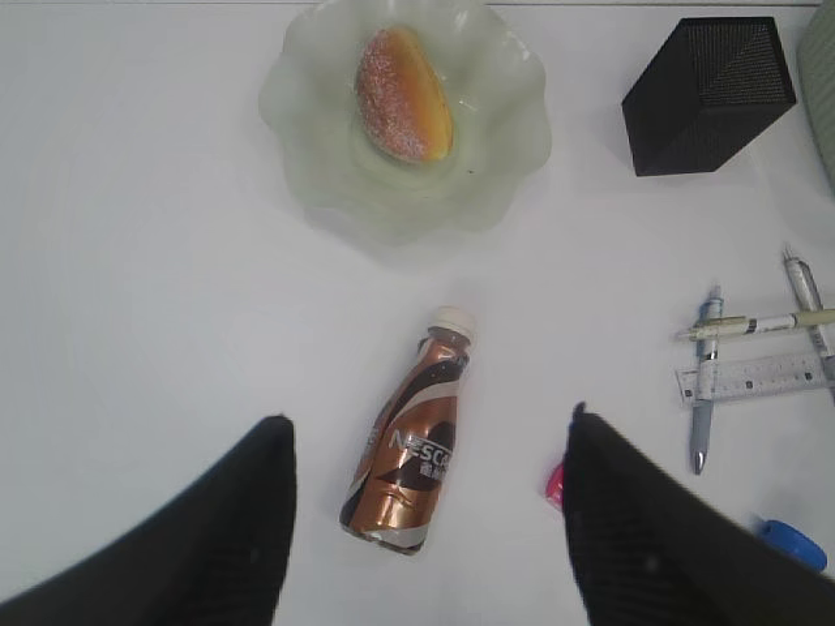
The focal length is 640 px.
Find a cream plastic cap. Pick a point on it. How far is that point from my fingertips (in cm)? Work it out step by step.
Where the fingertips would meet: pixel (431, 460), depth ~ 12.0 cm
Cream plastic cap: pixel (450, 318), depth ~ 45.4 cm
Ahead = object depth - fingertip depth = 45.4 - 12.0 = 33.4 cm
Right of the fingertips ~ 2.0 cm
Down from the fingertips ~ -1.2 cm
Total distance = sqrt(ahead**2 + right**2 + down**2) = sqrt(33.4**2 + 2.0**2 + (-1.2)**2) = 33.5 cm
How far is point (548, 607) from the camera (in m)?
0.45
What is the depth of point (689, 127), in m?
0.47
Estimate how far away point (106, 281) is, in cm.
47.9
